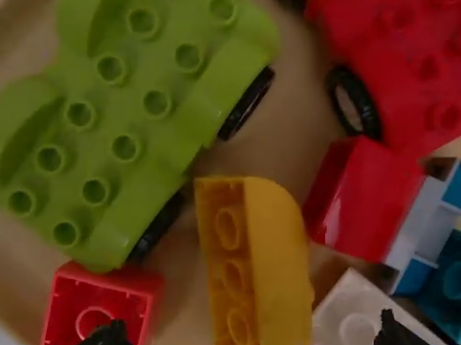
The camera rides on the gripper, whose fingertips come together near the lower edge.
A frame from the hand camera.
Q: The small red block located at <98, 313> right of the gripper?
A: Nope
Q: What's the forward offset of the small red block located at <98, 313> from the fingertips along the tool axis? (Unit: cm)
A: 2.4cm
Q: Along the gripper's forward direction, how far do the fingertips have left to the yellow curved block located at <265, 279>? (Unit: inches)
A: 0.5in
